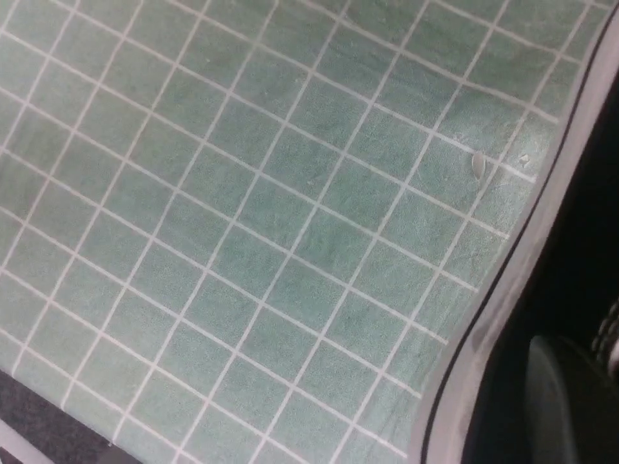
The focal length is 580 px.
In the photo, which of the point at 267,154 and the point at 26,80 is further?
the point at 26,80

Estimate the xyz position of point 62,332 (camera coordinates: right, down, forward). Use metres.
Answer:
(-0.182, 0.075, 0.444)

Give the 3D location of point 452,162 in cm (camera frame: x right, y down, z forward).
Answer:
(9.5, -4.6, 38.4)

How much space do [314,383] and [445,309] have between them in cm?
10.2

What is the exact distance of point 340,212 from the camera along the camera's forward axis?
40.0 cm

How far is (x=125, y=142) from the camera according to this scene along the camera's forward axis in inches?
17.42

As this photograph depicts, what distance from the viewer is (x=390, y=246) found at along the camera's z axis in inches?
15.38

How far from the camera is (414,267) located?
0.386m

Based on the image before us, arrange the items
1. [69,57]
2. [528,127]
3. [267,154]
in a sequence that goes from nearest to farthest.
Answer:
[528,127]
[267,154]
[69,57]

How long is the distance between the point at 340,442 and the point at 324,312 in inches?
3.45

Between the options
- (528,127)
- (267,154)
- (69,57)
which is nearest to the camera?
(528,127)

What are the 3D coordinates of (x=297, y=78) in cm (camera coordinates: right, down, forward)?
(-0.8, -10.8, 41.3)

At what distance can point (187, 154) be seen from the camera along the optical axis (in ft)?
1.410

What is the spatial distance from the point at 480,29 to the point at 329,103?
11.1 centimetres

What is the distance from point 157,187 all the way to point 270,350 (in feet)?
0.476

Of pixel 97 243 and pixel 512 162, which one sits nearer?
pixel 512 162

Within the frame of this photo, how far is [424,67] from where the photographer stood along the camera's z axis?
0.392 meters

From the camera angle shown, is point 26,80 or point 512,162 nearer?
point 512,162

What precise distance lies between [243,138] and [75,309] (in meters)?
0.178

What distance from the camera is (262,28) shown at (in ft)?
1.385

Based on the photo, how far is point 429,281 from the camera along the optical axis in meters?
0.383

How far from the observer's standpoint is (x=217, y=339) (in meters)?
0.416

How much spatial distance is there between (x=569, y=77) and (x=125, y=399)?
0.376 meters
